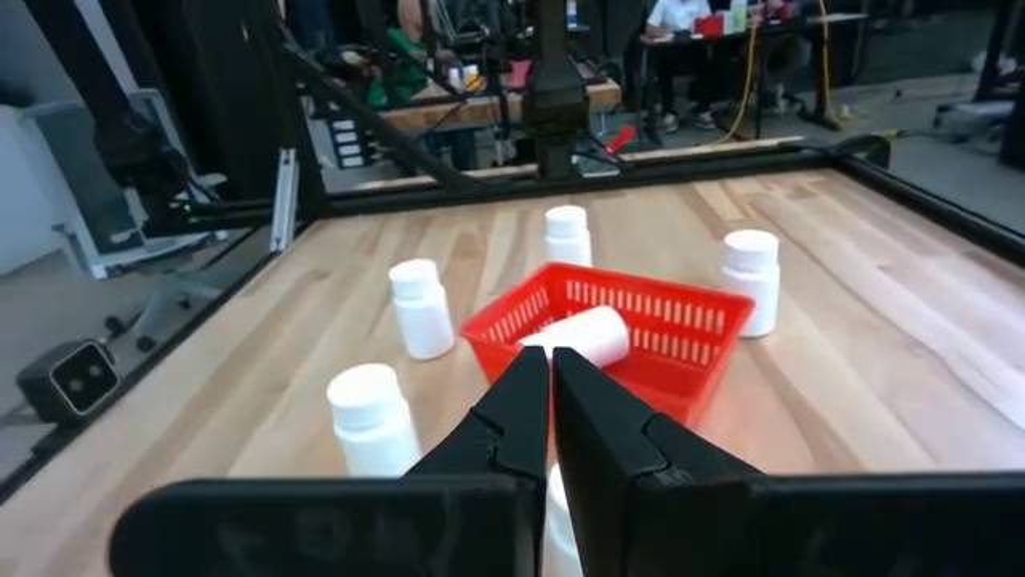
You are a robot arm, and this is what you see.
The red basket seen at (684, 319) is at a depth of 340 mm.
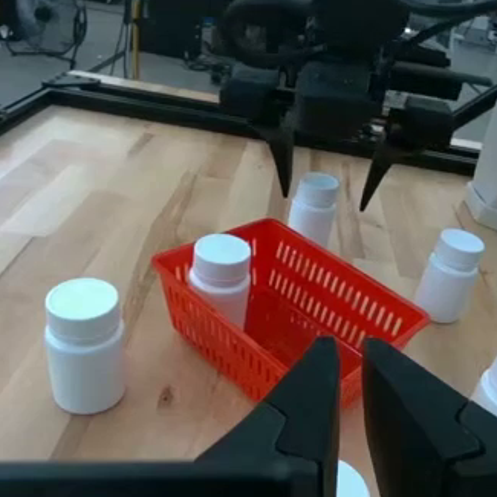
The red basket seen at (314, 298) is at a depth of 376 mm.
